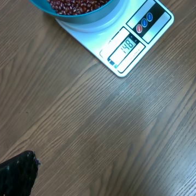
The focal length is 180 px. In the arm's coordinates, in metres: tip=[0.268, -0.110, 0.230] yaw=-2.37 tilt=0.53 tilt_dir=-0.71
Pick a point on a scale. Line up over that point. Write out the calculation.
Scale: at (130, 40)
Spot straight below the gripper: (128, 125)
Gap right in the picture ~ 0.003 m
Gap up in the picture ~ 0.155 m
Picture right, in the arm's axes = (cos(yaw), sin(yaw)) = (cos(-2.37), sin(-2.37)) = (-0.717, -0.697)
Picture up, in the arm's axes = (-sin(yaw), cos(yaw)) = (0.697, -0.717)
Move = gap right * picture right + gap up * picture up = 0.003 * (-0.717, -0.697) + 0.155 * (0.697, -0.717) = (0.106, -0.113) m
New position = tip + move = (0.268, -0.110) + (0.106, -0.113) = (0.374, -0.223) m
Length of the move = sqrt(0.106**2 + (-0.113)**2) = 0.155 m
Lined up already (within 0.02 m)? 0.155 >= 0.02, so no
